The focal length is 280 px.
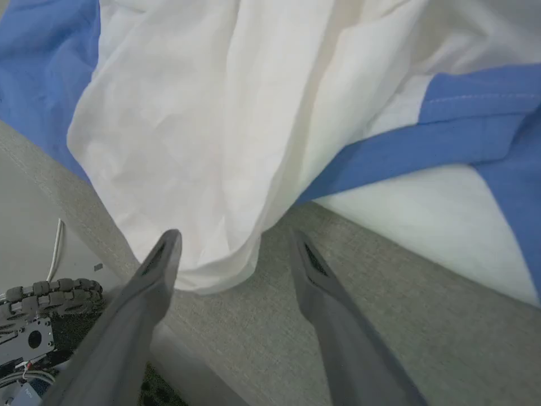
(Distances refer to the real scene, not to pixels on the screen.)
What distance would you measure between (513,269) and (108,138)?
8.23 inches

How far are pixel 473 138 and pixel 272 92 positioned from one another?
0.306ft

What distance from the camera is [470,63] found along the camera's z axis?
0.143 metres

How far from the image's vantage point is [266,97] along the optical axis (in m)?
0.129

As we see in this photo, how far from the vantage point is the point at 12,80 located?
8.13 inches

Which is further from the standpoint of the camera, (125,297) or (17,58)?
(17,58)

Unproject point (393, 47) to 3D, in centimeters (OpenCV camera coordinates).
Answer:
(5.3, -6.7, 12.5)

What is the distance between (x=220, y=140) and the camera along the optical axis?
5.77 inches

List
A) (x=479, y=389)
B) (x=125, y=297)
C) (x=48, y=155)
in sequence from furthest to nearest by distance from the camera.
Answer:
(x=48, y=155)
(x=479, y=389)
(x=125, y=297)

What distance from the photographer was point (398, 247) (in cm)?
13.8

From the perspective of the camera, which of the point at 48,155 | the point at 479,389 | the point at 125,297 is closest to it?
the point at 125,297

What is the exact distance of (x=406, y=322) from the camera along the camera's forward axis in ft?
0.425

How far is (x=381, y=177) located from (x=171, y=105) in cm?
11.4

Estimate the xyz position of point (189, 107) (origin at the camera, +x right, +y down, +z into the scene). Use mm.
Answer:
(-43, -51, 146)

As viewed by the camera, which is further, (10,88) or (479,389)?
(10,88)

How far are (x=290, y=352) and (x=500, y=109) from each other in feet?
0.488

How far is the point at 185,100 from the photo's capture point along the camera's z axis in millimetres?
145

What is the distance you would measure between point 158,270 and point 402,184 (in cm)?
11.4

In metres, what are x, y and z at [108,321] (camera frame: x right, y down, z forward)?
(-0.041, 0.030, 0.065)

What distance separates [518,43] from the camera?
0.467 feet

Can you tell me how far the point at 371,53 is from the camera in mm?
123

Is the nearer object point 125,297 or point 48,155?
point 125,297

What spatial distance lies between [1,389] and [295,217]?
1.564ft
